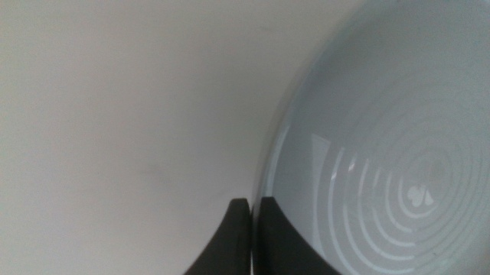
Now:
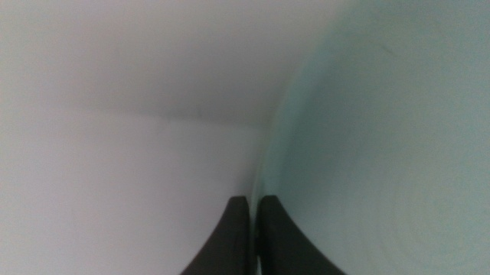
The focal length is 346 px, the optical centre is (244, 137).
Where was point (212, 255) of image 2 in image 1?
on the gripper
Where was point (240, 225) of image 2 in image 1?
on the gripper
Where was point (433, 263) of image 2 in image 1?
out of view
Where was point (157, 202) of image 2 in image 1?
out of view
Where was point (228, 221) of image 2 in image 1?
on the gripper
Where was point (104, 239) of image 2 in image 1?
out of view
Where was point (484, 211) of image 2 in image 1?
out of view
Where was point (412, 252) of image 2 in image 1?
out of view
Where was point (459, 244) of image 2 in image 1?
out of view
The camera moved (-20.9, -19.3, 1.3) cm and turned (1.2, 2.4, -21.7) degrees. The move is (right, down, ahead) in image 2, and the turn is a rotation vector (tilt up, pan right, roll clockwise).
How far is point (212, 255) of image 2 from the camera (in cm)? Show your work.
Same point in image 1: it moves with the camera, so can't triangulate
Estimated depth: about 8.2 cm
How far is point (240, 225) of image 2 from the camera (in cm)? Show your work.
Same point in image 1: it moves with the camera, so can't triangulate
Estimated depth: about 9.6 cm
